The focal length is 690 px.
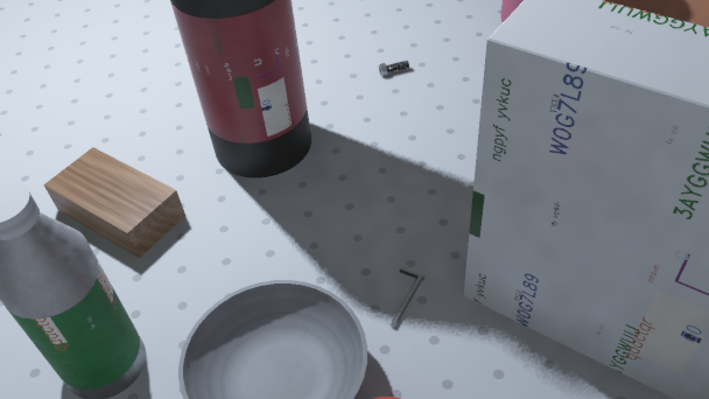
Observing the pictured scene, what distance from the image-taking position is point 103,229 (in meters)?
0.547

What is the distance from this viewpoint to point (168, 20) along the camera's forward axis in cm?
78.2

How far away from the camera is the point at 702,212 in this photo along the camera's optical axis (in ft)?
1.087

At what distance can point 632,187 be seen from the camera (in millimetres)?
346

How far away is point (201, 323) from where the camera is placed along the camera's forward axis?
459 mm

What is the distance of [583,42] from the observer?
333 mm

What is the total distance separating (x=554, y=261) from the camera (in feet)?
1.362

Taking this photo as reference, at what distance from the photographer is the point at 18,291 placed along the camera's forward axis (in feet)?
1.222

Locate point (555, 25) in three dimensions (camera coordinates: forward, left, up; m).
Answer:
(0.345, -0.099, 0.086)

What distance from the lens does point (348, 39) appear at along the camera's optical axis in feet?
2.403
